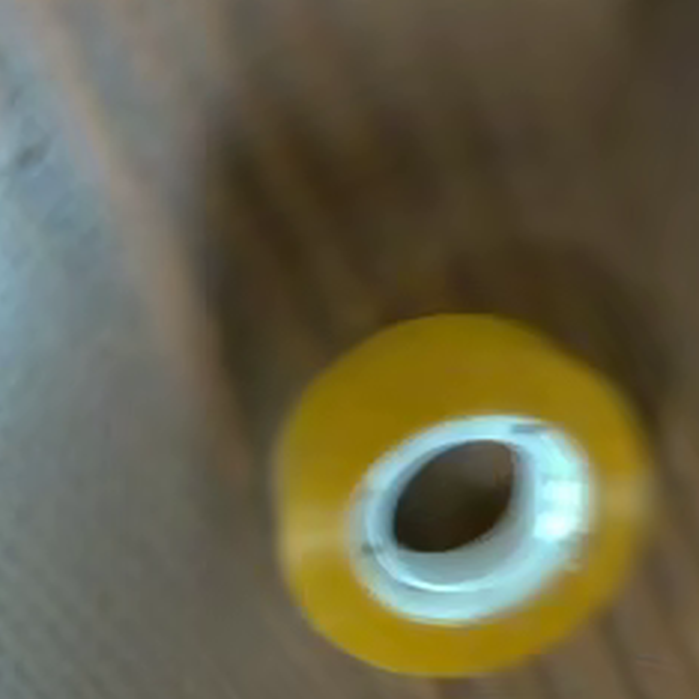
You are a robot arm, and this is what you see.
More than 27 millimeters wide: is that true of the yellow tape roll?
(a) Yes
(b) No
a
Estimate how far from the lens the yellow tape roll is.
(a) 607 millimeters
(b) 225 millimeters
(c) 137 millimeters
(d) 370 millimeters
c
